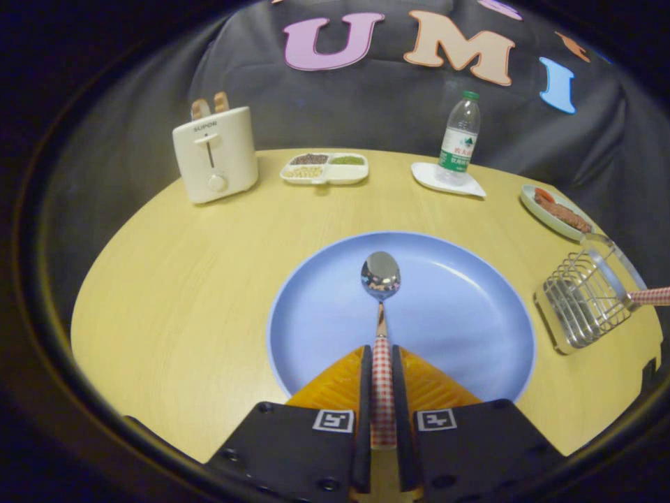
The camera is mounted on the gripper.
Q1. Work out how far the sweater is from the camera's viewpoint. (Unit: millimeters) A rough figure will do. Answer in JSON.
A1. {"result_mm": null}

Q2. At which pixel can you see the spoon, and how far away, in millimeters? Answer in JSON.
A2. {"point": [381, 293], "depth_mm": 183}

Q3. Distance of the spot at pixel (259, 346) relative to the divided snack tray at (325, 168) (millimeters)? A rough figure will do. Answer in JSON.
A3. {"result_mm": 340}

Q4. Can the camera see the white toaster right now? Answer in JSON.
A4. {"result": true}

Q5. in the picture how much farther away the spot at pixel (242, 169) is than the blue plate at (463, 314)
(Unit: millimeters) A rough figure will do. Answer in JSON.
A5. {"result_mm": 153}

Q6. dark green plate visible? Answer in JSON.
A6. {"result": false}

